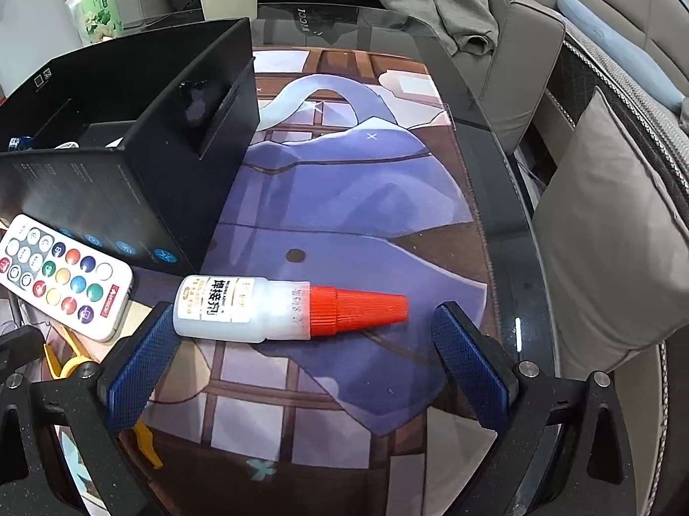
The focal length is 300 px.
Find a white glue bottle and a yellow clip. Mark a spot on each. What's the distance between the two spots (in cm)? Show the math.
White glue bottle: pixel (222, 308), depth ≈ 10.0 cm
Yellow clip: pixel (143, 433), depth ≈ 8.1 cm
Offset in the image plane ≈ 6.0 cm
Depth offset = 10.0 - 8.1 = 1.9 cm
Straight-line distance = √(offset in the image plane² + depth offset²) = √(6.0² + 1.9²) = 6.3 cm
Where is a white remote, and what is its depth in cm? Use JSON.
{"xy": [71, 281], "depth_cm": 10.6}
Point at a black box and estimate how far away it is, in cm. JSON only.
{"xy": [175, 92], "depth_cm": 8.9}
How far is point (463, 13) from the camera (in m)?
0.557
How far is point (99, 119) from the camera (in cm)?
20.1
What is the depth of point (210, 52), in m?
0.106
